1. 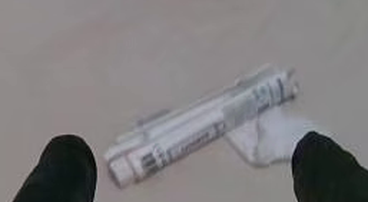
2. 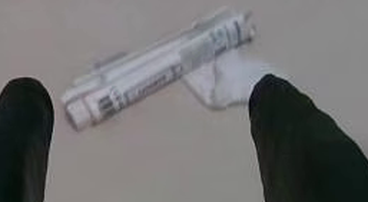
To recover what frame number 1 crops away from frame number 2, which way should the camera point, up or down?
down
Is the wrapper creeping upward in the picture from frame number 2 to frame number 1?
no
